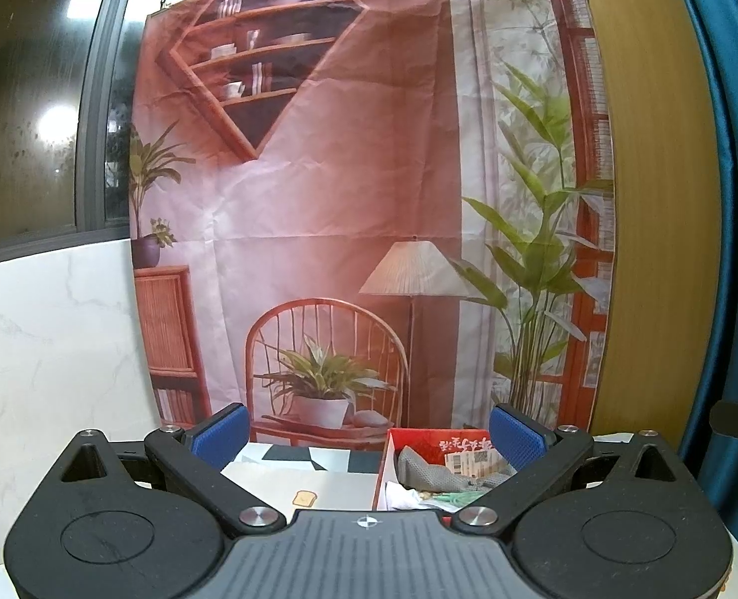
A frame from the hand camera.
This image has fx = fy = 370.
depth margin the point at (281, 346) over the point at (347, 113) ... 111 millimetres
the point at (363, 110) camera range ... 735 millimetres
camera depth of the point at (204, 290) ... 849 millimetres
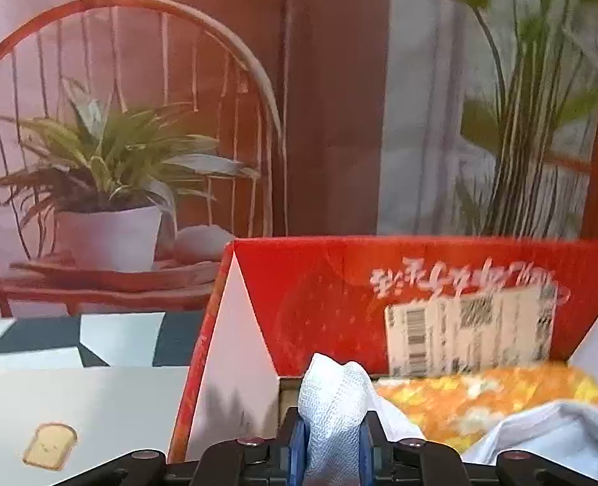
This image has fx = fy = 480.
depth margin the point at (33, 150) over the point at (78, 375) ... 121 millimetres
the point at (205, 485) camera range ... 77 millimetres
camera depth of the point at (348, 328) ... 319 millimetres
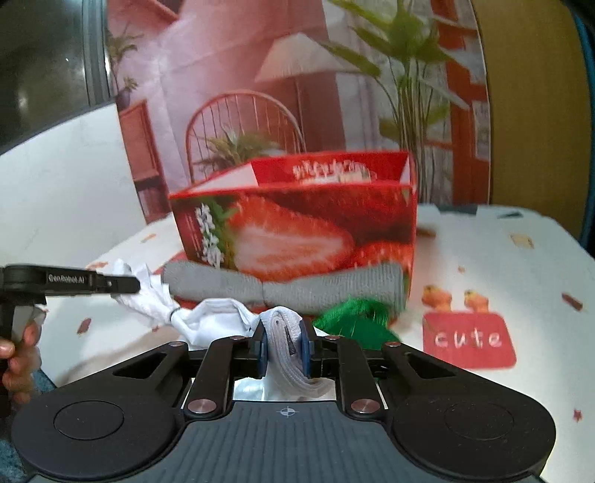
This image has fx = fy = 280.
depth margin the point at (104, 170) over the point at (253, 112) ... 338 millimetres
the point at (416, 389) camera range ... 59 millimetres
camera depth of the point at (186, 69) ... 708 millimetres
